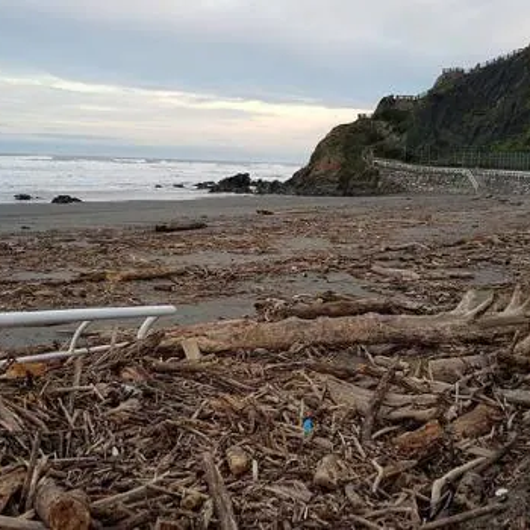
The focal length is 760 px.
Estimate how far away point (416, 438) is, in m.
4.363
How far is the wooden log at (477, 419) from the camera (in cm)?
469.5
